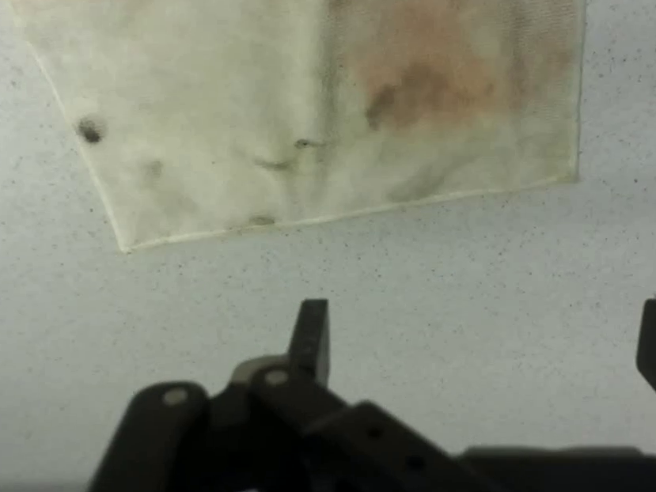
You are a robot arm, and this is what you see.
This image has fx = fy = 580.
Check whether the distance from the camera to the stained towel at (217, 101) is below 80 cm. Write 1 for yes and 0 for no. 1
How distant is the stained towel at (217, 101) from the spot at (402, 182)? Straight-line distance, the spot at (402, 182) to the stained towel at (217, 101): 12 cm.
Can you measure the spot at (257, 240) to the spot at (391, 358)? The straight-line distance between the spot at (257, 240) and the spot at (391, 358) is 15 cm.
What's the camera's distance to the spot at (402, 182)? Looking through the camera, the spot at (402, 182) is about 36 cm away.
